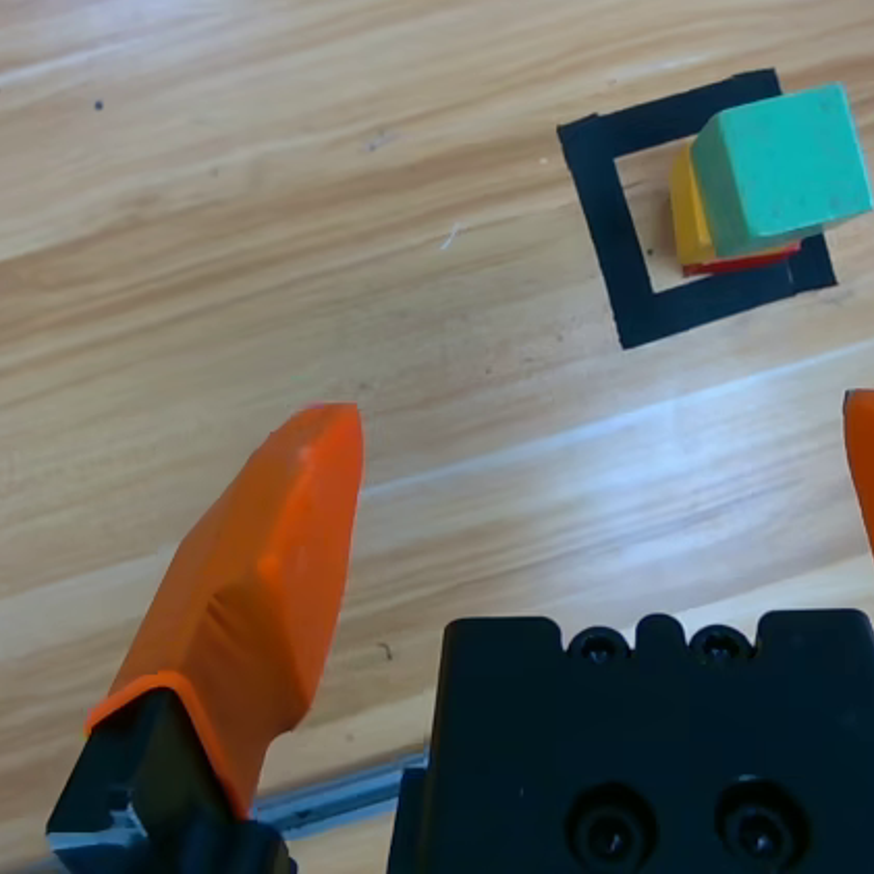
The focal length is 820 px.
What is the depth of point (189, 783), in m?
0.080
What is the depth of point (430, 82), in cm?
35.8
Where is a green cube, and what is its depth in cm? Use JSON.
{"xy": [779, 162], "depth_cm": 25.3}
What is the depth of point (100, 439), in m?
0.349
